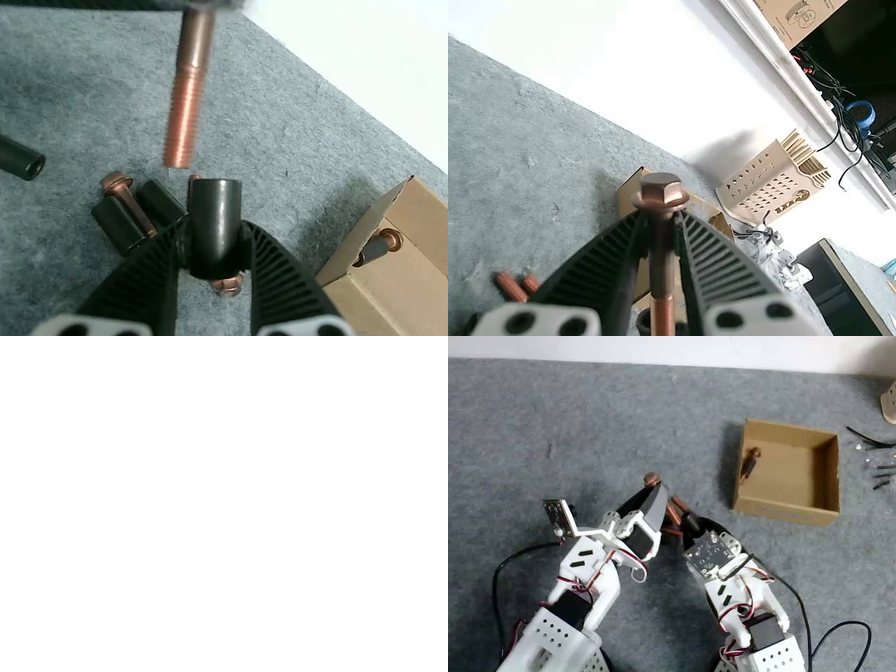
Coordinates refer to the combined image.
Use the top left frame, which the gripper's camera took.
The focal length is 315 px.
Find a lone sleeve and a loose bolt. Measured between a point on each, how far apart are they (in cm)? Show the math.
Lone sleeve: pixel (20, 158), depth ≈ 17.9 cm
Loose bolt: pixel (120, 189), depth ≈ 19.3 cm
Difference in the image plane ≈ 5.4 cm
Depth difference = 19.3 - 17.9 = 1.4 cm
Total distance = sqrt(difference in the image plane^2 + depth difference^2) = sqrt(5.4^2 + 1.4^2) = 5.6 cm
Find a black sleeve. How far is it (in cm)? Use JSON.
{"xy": [216, 218], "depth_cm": 11.9}
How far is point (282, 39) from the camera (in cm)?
43.9
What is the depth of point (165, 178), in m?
0.23
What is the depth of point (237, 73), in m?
0.35
